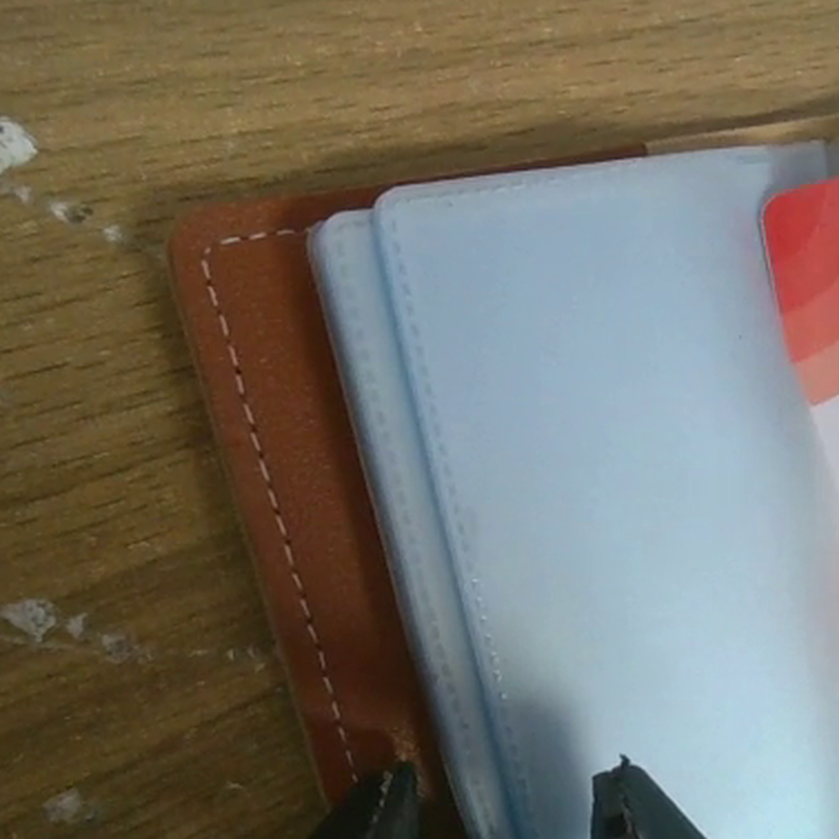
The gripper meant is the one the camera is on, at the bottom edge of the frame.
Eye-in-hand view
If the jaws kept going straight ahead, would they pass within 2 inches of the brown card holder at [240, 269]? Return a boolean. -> false
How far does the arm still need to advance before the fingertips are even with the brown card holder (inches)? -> For the fingertips to be even with the brown card holder, the arm must advance 0.7 inches.
